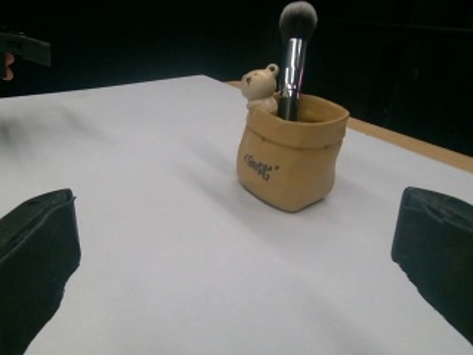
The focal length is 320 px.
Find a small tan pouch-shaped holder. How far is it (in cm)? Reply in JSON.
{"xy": [288, 150], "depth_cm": 23.6}
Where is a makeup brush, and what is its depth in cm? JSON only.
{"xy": [297, 18], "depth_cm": 27.0}
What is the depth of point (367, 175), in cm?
32.1
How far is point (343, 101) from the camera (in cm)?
156.6
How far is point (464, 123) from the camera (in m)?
1.692
